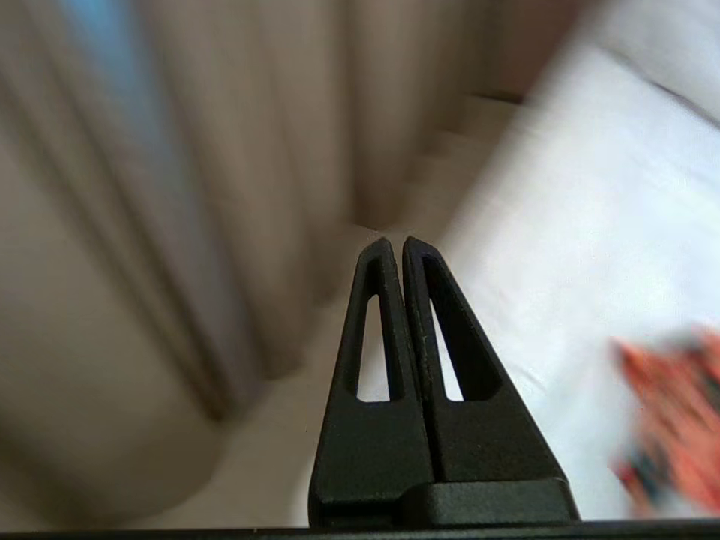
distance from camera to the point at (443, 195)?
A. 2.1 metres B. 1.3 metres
A.
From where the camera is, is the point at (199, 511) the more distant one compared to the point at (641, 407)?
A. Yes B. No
A.
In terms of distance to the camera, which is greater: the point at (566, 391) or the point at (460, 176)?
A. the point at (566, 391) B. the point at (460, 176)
B.
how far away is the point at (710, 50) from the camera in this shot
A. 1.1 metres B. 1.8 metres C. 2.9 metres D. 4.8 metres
A.
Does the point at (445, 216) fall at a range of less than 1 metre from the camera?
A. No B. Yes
A.
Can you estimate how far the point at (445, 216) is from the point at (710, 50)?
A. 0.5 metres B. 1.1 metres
B.
